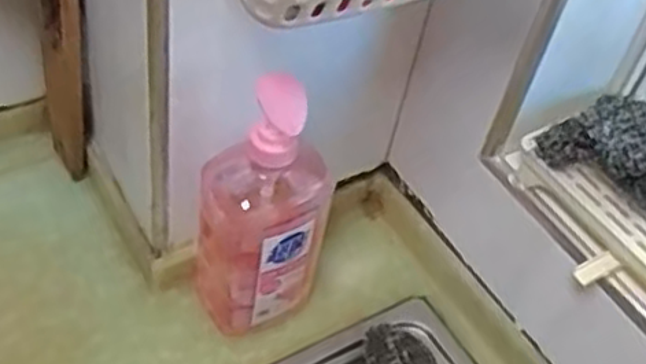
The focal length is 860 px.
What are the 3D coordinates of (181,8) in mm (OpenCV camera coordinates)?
(-99, -121, 599)

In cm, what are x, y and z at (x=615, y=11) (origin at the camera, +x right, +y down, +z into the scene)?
(21.1, -12.3, 64.7)

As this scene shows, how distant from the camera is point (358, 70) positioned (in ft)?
2.379

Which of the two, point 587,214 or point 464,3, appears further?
point 464,3

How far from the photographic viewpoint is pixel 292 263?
0.692 meters

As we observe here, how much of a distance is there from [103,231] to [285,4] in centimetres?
42.5

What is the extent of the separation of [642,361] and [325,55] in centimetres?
49.1

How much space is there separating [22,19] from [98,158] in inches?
6.06

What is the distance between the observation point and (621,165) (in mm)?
611

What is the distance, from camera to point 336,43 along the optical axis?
68.8cm

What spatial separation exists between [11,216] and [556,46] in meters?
0.527

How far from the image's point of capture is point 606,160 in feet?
2.006

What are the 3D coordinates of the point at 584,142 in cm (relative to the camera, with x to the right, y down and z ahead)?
(18.3, -2.7, 61.9)

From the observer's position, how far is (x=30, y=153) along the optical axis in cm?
87.1

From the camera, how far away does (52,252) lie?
794 mm

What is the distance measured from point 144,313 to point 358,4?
38.7 centimetres

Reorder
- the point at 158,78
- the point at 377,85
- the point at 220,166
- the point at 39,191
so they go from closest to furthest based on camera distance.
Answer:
the point at 158,78 < the point at 220,166 < the point at 377,85 < the point at 39,191

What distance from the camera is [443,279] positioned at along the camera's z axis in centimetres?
80.6

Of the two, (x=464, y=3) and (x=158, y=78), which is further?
(x=464, y=3)

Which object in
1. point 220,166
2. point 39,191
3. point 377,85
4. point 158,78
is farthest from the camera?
point 39,191

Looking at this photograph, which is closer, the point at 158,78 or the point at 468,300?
the point at 158,78

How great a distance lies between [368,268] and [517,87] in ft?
0.806

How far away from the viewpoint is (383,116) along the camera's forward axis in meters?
0.783
